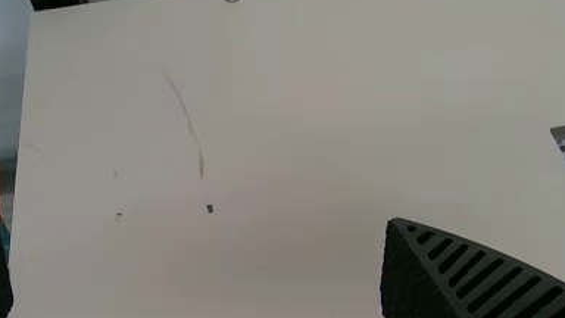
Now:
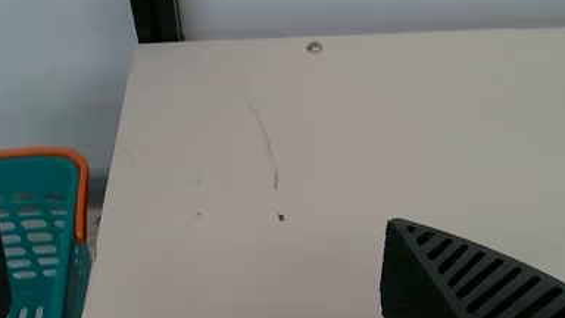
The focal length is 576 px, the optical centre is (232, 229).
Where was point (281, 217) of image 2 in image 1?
[210, 207]
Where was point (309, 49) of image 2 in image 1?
out of view
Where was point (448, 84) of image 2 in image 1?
[381, 26]
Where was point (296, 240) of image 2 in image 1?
[228, 233]
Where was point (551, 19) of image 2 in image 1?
out of view
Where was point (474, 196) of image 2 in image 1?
[417, 158]
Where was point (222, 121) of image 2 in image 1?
[136, 98]
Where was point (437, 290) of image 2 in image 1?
on the gripper
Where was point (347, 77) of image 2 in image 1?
[271, 28]
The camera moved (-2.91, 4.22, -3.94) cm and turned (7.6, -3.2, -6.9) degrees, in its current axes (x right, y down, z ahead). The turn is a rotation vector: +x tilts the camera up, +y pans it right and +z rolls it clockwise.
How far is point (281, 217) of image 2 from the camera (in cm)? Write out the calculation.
Match in image 1: (210, 207)
Lens distortion: small
With the camera's turn undone = (210, 207) rotated by (-7.6, 3.2, 6.9) degrees = (240, 283)
Parallax in y = 283 - 217 = 66 px
Pixels from centre = 283 - 229 = 54 px
Depth = (focal length * move down - pixels from centre * move ahead) / parallax = (576 * 4.22 - 54 * (-3.94)) / 66 = (2430.72 - (-212.76)) / 66 = 2643.48 / 66 = 40.1 cm
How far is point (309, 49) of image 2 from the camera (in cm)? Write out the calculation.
Match in image 1: out of view, so can't triangulate
Estimated depth ≈ 52.5 cm
